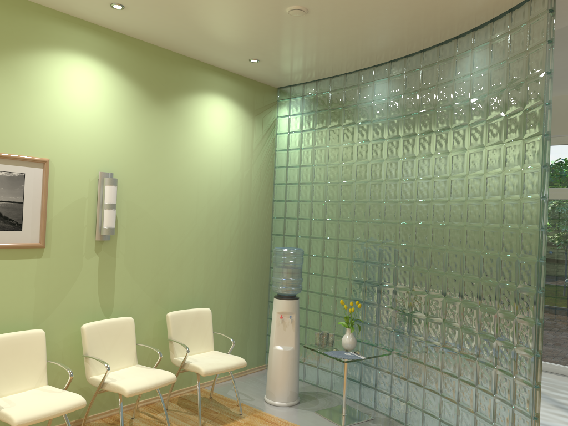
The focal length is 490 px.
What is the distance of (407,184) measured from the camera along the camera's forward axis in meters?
4.49

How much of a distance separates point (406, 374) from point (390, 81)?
8.95 feet

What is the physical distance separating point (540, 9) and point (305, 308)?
3578mm

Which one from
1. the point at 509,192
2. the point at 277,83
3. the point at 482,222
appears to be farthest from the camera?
the point at 277,83

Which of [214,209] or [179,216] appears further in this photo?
[214,209]

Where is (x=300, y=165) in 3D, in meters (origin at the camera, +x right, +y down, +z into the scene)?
(0.19, -0.55, 5.60)

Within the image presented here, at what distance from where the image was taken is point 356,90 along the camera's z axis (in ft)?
16.6

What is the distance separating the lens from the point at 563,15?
3.56 m

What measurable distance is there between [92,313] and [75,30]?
91.9 inches

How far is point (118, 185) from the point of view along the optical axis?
432cm

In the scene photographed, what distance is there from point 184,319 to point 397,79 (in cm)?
304

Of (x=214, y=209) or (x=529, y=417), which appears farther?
(x=214, y=209)

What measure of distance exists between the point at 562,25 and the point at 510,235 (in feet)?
5.56

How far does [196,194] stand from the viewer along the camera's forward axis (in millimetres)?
4988

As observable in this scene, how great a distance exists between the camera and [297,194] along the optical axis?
562 cm

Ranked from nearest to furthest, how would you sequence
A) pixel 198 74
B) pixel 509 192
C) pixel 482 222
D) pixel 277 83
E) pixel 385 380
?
pixel 509 192
pixel 482 222
pixel 385 380
pixel 198 74
pixel 277 83

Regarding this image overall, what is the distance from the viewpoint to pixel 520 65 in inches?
133

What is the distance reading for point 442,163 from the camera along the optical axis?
4.14 metres

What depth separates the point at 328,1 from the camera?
11.5 feet

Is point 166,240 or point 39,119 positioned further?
point 166,240

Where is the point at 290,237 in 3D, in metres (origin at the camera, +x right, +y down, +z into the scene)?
(0.08, 0.28, 5.66)

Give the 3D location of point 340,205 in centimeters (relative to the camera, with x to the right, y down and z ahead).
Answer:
(60, -8, 516)

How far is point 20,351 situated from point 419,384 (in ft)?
10.5
